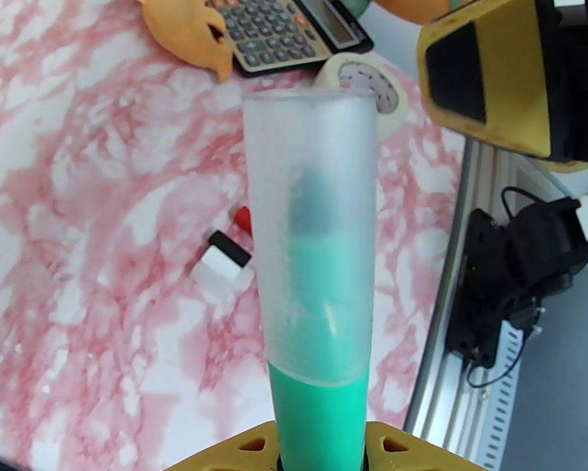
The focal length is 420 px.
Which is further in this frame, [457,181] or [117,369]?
[457,181]

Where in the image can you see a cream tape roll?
(366, 82)

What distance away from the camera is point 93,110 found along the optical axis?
0.359m

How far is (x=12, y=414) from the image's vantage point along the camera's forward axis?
23.2 cm

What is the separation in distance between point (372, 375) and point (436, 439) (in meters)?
0.096

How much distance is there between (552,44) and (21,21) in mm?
517

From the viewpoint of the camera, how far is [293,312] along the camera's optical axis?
4.7cm

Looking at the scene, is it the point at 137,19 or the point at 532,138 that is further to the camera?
the point at 137,19

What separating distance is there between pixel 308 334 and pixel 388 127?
1.473ft

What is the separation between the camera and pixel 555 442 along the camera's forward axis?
400 millimetres

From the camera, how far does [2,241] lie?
279 millimetres

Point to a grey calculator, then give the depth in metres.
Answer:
(290, 28), 0.482 metres

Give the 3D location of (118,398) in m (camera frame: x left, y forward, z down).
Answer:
(0.130, 0.273, 0.119)

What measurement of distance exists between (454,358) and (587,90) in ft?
1.124

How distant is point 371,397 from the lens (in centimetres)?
35.0

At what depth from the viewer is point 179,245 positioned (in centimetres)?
34.3

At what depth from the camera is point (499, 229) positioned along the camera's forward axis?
496 mm

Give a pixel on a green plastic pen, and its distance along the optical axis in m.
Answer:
[318, 409], 0.052 m

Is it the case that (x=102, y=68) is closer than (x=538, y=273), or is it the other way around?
(x=538, y=273)

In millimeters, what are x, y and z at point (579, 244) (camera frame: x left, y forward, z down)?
(-259, 321, 9)
